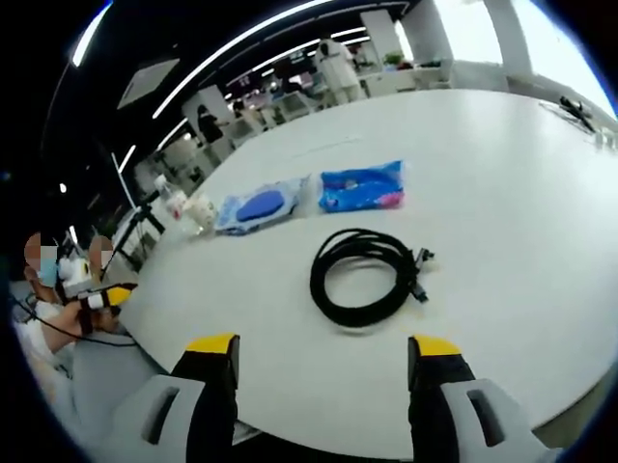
The range from the camera to the point at (325, 303) is 18.7 cm.
Of the point at (336, 65) and the point at (246, 303), the camera is closer to the point at (246, 303).
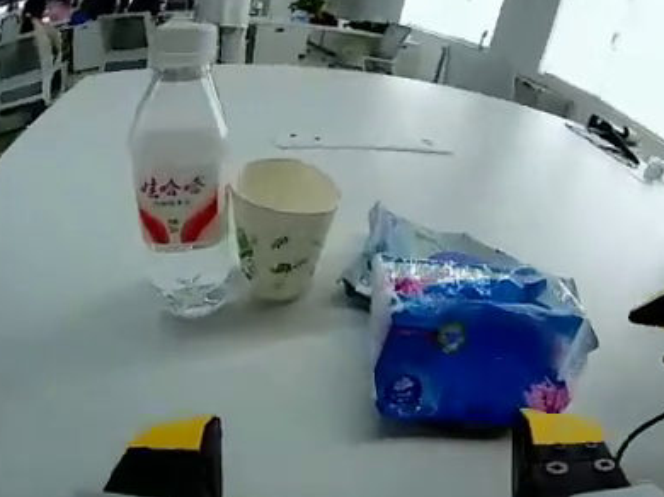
The range from the camera to the point at (103, 465) is 13.5 cm.
Of the point at (622, 336) and the point at (346, 121), the camera is closer to the point at (622, 336).
